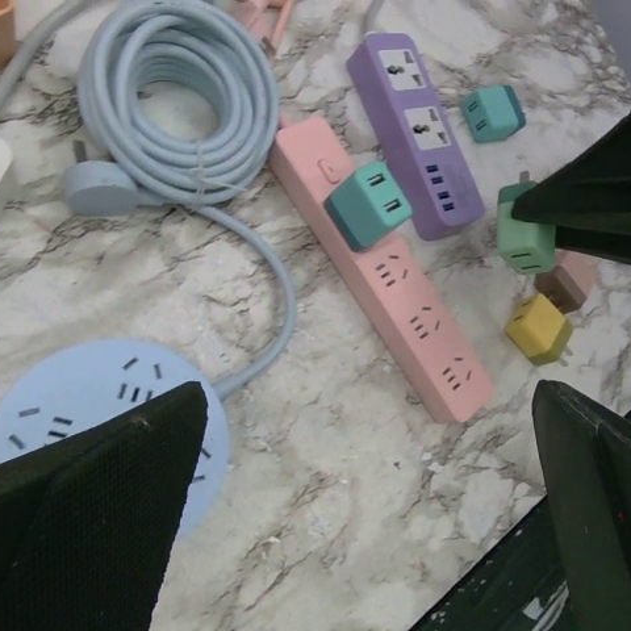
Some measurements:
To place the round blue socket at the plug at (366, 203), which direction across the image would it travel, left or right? Right.
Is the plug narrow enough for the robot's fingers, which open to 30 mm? No.
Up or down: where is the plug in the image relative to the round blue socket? Up.
